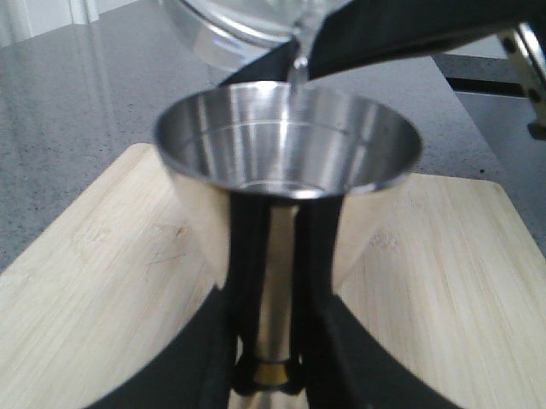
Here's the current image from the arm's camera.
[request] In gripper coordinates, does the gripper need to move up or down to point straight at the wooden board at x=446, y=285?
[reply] down
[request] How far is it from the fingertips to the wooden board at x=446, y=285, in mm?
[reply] 135
